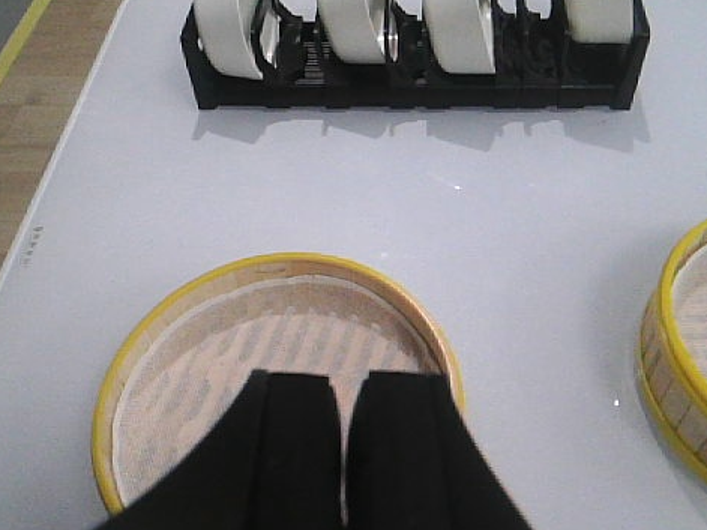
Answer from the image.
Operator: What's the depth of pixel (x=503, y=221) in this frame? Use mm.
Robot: 595 millimeters or so.
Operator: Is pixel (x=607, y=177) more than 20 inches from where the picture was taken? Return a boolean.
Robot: true
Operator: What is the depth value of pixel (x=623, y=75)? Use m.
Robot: 0.641 meters from the camera.
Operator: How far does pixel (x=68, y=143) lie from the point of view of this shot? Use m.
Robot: I'd say 0.682 meters.
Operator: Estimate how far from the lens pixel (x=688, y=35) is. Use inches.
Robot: I'd estimate 28.6 inches.
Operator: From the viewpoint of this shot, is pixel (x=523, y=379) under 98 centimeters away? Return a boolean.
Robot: true
